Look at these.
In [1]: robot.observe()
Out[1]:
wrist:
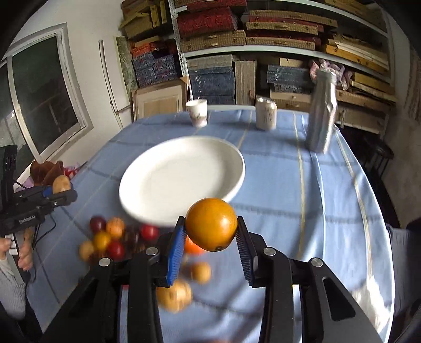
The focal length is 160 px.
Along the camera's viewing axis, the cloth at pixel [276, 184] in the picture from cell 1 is 296 mm out.
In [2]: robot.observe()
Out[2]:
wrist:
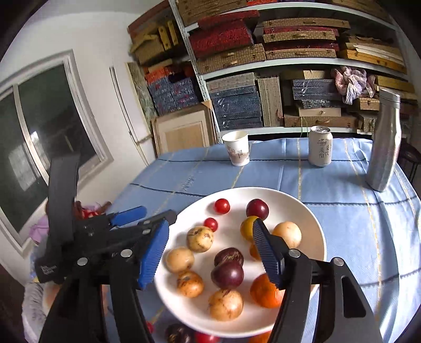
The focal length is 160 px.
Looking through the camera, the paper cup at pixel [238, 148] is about 417 mm away.
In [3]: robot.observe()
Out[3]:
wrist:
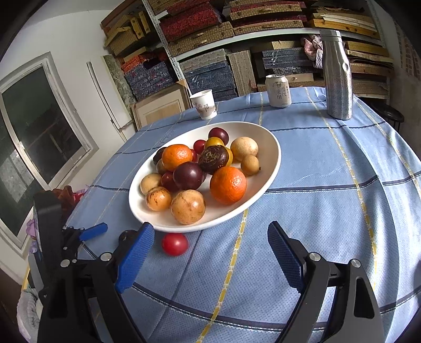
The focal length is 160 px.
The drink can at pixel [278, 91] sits 353 mm from the camera.
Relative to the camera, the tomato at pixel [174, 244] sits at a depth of 166 mm.
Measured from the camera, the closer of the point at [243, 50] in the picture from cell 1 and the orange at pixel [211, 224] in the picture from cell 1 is the orange at pixel [211, 224] in the picture from cell 1.
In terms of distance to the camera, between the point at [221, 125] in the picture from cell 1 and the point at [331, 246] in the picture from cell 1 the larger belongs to the point at [221, 125] in the picture from cell 1.
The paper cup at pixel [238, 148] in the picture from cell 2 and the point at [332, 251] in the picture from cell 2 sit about 326 mm from each other.
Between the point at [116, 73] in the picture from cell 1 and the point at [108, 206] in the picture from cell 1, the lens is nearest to the point at [108, 206] in the picture from cell 1.
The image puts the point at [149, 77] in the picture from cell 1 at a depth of 1341 mm.
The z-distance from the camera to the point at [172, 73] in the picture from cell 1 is 1259 mm.
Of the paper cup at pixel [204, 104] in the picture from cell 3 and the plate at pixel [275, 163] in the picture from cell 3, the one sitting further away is the paper cup.
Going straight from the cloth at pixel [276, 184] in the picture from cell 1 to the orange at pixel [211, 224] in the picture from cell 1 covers 230 mm.
